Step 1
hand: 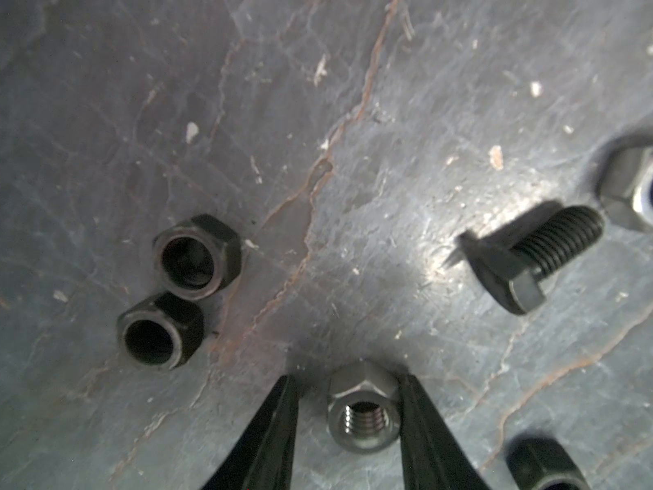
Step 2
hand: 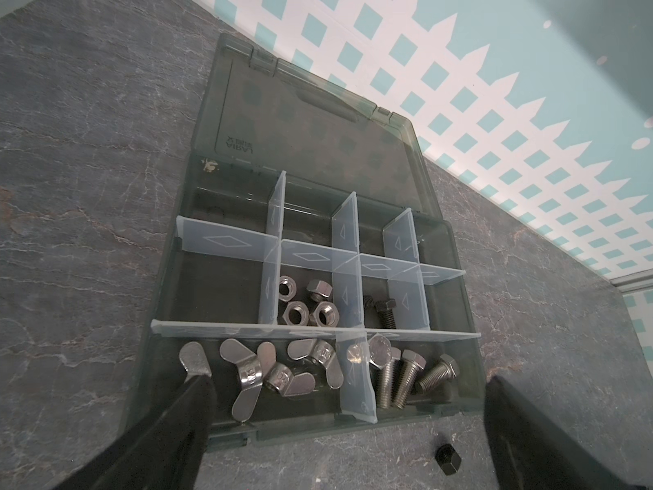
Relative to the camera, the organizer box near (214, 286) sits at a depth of 0.24 m.
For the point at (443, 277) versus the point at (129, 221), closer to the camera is the point at (129, 221).
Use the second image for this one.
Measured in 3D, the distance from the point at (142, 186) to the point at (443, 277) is 0.32 m.
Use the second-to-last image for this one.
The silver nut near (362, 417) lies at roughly 0.09 m from the camera.
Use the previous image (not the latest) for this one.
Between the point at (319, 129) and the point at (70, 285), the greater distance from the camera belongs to the point at (70, 285).
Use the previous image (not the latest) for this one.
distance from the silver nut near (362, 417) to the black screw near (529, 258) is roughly 0.07 m
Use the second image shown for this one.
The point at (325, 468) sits 0.23 m from the camera.
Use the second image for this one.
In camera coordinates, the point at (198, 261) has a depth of 0.24 m.
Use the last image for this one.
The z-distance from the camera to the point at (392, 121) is 0.44 m.
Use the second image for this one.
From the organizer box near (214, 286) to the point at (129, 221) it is 0.08 m.
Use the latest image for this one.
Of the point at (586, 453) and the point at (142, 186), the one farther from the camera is the point at (142, 186).
